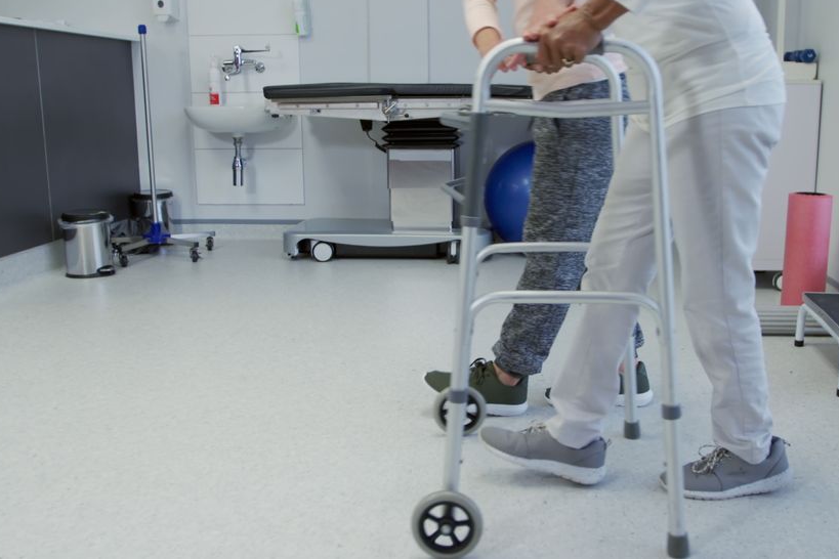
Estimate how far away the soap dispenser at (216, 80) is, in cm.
464.1
